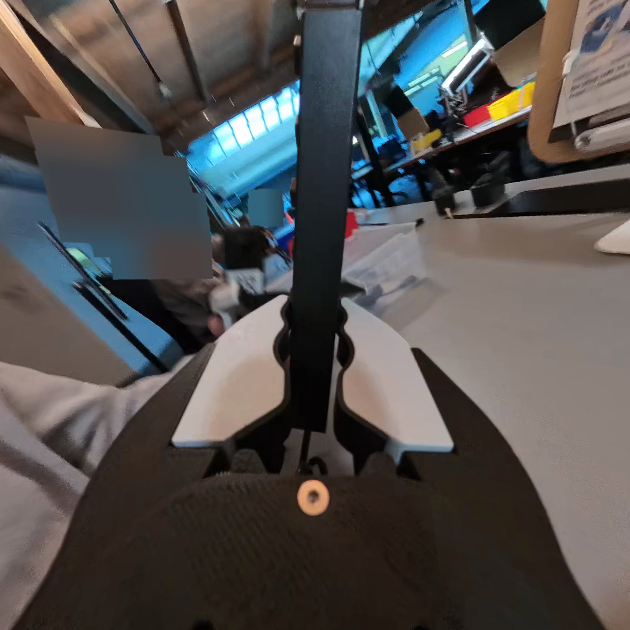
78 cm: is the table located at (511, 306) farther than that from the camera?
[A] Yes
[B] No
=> B
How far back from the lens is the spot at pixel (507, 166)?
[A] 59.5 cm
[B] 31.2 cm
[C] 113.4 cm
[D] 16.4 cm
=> A
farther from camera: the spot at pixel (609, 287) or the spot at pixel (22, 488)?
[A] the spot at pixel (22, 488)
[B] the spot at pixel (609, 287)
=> B
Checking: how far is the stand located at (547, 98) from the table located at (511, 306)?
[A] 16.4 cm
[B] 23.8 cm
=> B
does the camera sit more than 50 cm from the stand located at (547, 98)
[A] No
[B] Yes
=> A
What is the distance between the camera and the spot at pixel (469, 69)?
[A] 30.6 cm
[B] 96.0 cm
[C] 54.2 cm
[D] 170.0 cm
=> D
